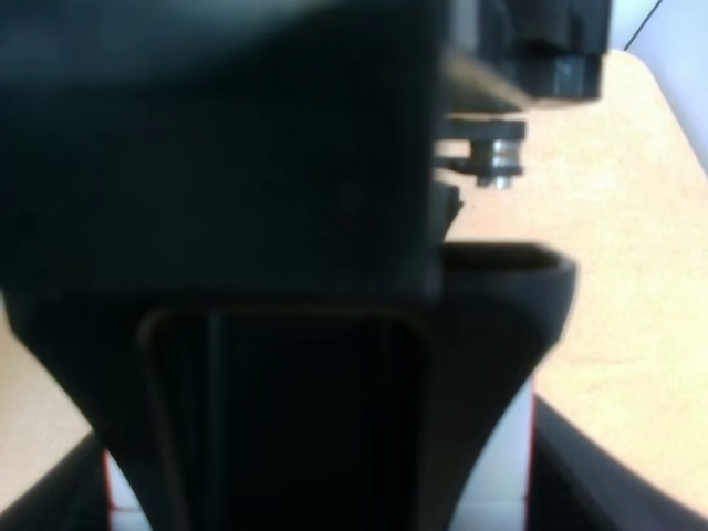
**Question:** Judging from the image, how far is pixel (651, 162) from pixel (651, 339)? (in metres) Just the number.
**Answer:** 0.178

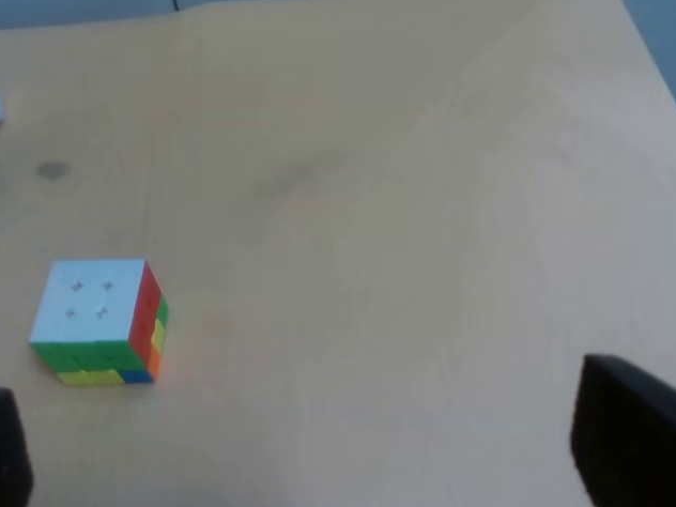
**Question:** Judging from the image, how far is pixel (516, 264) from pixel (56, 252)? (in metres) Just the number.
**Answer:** 0.316

